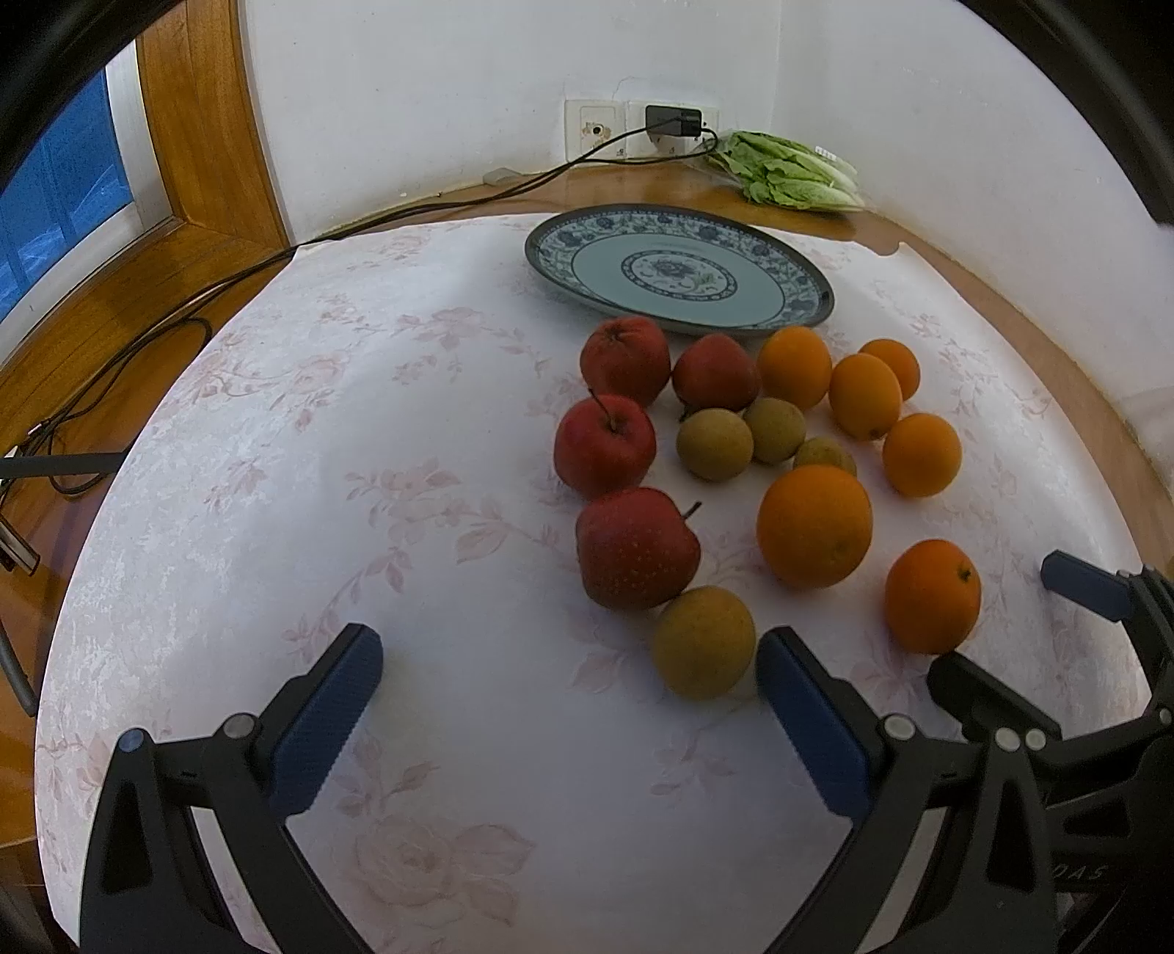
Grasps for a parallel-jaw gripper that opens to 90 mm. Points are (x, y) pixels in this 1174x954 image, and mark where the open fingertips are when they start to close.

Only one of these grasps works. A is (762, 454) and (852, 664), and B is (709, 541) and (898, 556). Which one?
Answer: A

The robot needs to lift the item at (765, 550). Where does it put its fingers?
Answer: [[729, 492], [863, 610]]

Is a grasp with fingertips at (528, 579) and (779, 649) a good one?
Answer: Yes

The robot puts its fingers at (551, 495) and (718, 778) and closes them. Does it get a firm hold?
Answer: Yes

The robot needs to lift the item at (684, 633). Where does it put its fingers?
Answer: [[574, 514], [737, 727]]

